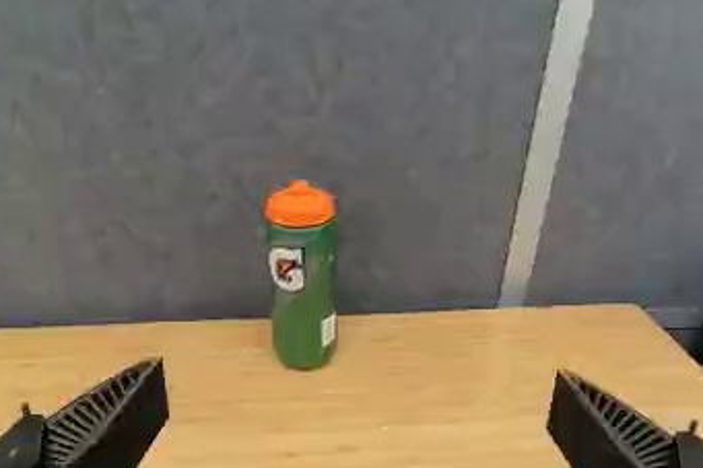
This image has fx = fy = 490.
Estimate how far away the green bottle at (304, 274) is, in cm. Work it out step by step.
Actual size ~ 6.4 cm
Opposite edges: (271, 274), (332, 274)
Apparent size = 332 - 271 = 61 px
Depth = focal length * actual size / apparent size = 490 * 6.4 / 61 = 51.4 cm
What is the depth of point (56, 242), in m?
0.60
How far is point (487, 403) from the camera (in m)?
0.54
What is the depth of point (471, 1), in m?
0.53
